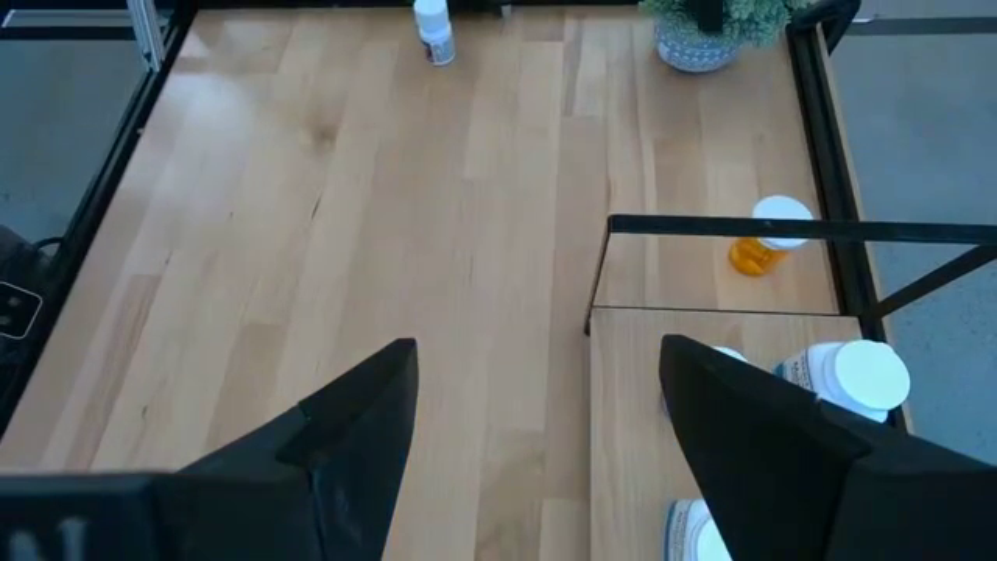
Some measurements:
**In the camera image, if the gripper moves a little to the right, is it moving away from or toward the white cap @ 870,376?**
Toward.

**To put the orange bottle @ 773,204 dead centre, is aiming the camera a bit more to the right the correct fix?**
Yes.

**If y coordinates were measured upward from the bottom edge of the photo, which of the white cap @ 870,376 or the orange bottle @ 773,204 would have the larger y?**
The orange bottle.

